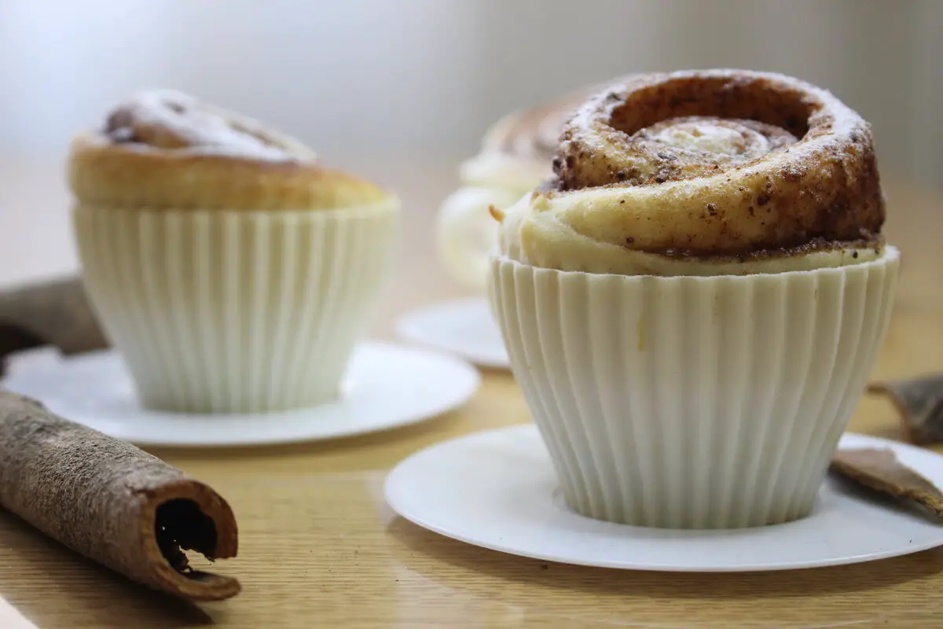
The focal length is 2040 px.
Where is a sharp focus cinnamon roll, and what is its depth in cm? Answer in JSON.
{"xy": [696, 296], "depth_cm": 34.9}
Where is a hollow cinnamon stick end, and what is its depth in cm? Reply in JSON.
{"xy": [188, 532], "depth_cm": 34.0}
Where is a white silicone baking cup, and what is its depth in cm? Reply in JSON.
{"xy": [694, 386], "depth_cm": 35.7}
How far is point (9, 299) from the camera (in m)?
0.52
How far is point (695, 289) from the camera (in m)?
0.35
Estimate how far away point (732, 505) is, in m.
0.37
